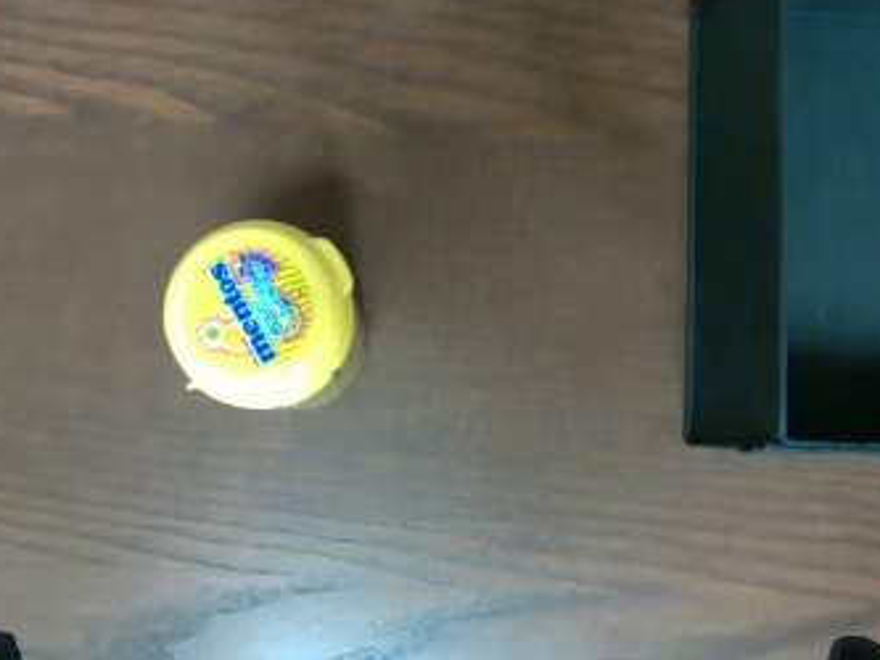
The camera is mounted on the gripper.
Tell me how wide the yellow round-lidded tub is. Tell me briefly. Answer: About 0.057 metres, judging by the image.
